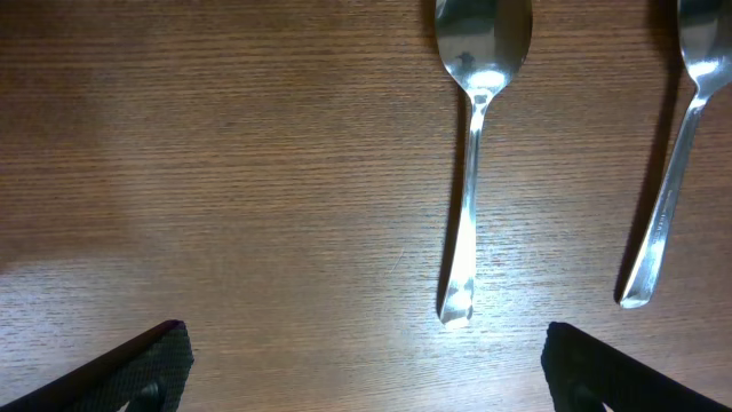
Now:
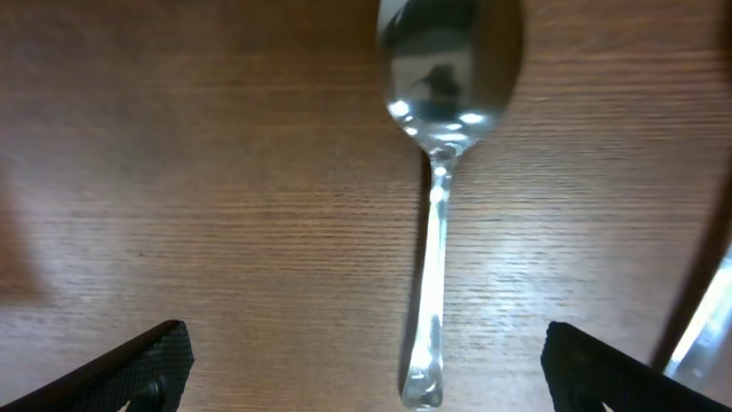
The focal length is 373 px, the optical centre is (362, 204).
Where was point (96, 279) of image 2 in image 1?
[187, 225]
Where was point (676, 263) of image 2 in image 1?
[633, 183]
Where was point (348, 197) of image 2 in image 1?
[404, 141]
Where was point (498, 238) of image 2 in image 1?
[513, 169]
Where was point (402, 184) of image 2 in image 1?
[444, 129]
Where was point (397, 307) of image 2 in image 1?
[437, 233]
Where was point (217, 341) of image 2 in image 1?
[289, 276]
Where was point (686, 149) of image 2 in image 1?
[634, 97]
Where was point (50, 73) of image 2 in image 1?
[177, 46]
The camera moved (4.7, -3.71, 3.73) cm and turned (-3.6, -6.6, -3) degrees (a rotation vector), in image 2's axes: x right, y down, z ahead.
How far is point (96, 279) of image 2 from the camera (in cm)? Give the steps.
In image 1: (187, 225)
Lens distortion: small
With the camera's turn undone = (187, 225) rotated by (3.6, 6.6, 3) degrees = (237, 193)
Parallax in x = 237 − 96 = 141 px
Pixels from centre = 237 − 362 = -125 px
Depth = (focal length × move right − pixels from centre × move ahead) ÷ parallax = (373 × 4.7 − (-125) × 3.73) ÷ 141 = (1753.1 − (-466.25)) ÷ 141 = 2219.35 ÷ 141 = 15.7 cm
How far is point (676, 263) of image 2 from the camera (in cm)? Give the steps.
In image 1: (633, 183)
Lens distortion: small
With the camera's turn undone = (633, 183) rotated by (3.6, 6.6, 3) degrees = (708, 173)
Parallax in y = 173 − 263 = -90 px
Pixels from centre = 173 − 204 = -31 px
Depth = (focal length × move down − pixels from centre × move ahead) ÷ parallax = (373 × (-3.71) − (-31) × 3.73) ÷ (-90) = (-1383.83 − (-115.63)) ÷ (-90) = -1268.2 ÷ (-90) = 14.1 cm
